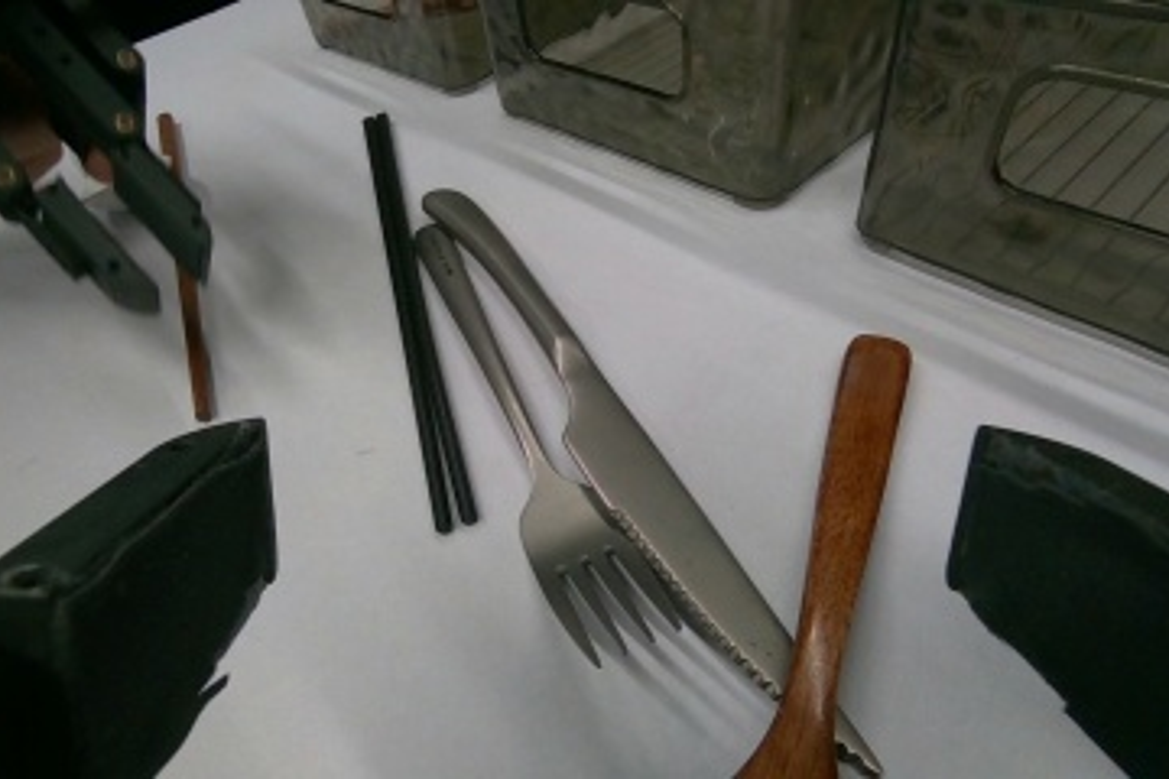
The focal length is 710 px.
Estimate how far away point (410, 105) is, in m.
0.350
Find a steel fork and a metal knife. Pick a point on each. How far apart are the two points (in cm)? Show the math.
Steel fork: pixel (579, 550), depth ≈ 16.5 cm
Metal knife: pixel (657, 511), depth ≈ 16.7 cm
Difference in the image plane ≈ 2.1 cm
Depth difference = 16.7 - 16.5 = 0.2 cm
Total distance = sqrt(difference in the image plane^2 + depth difference^2) = sqrt(2.1^2 + 0.2^2) = 2.1 cm
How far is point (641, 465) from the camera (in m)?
0.176
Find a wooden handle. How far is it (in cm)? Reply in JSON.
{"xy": [819, 657], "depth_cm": 13.4}
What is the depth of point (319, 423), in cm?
21.4
